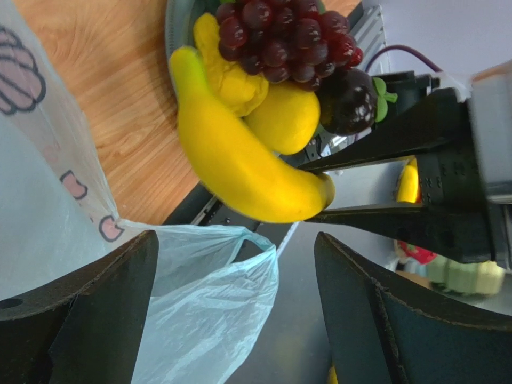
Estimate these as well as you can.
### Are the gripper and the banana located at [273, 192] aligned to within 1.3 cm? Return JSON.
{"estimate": false}

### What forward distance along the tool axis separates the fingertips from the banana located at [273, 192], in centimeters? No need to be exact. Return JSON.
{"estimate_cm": 4}

